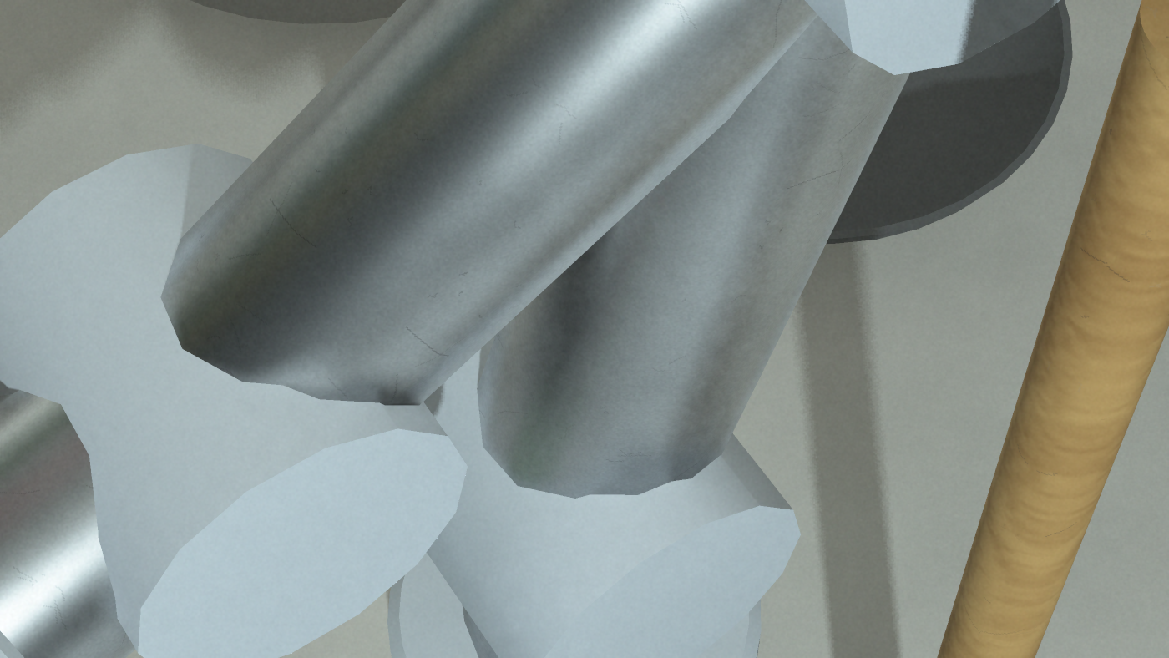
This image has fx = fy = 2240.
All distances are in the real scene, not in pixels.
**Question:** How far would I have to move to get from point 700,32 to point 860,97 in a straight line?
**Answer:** 4.9 centimeters

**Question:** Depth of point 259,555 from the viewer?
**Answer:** 52.3 centimeters

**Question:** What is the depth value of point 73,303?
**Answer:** 52.9 centimeters

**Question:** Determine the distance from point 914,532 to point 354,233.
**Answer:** 32.4 centimeters

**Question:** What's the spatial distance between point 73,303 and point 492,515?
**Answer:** 13.0 centimeters

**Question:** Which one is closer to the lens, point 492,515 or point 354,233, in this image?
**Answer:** point 354,233

